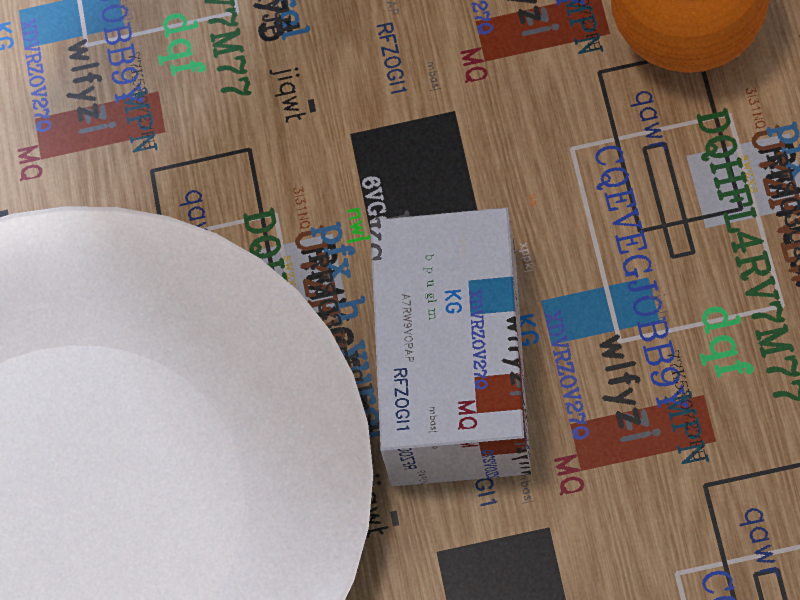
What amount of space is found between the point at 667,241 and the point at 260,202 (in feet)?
0.57

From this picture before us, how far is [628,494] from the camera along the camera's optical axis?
1.15 m

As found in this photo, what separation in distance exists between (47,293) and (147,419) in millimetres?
71

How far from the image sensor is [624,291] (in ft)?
3.92

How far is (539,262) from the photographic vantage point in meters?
1.20

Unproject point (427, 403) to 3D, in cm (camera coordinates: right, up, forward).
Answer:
(1.1, -4.1, 114.0)

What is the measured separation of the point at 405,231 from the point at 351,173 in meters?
0.07

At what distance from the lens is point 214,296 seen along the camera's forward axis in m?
1.20

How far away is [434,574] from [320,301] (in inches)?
5.18

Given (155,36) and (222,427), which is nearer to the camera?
(222,427)

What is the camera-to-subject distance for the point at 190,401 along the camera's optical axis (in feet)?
3.90

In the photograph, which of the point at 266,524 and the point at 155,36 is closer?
the point at 266,524

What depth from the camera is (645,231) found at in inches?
47.44

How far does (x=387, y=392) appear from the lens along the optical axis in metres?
1.14

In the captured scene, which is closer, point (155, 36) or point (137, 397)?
point (137, 397)

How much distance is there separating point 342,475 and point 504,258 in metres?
0.11

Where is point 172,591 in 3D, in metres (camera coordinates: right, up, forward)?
(-0.090, -0.116, 1.154)

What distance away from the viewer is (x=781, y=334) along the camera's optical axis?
3.863 feet

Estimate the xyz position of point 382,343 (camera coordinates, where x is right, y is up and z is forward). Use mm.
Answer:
(-7, -17, 1154)

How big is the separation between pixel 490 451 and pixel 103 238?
0.19 metres

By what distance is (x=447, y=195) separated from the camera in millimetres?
1223
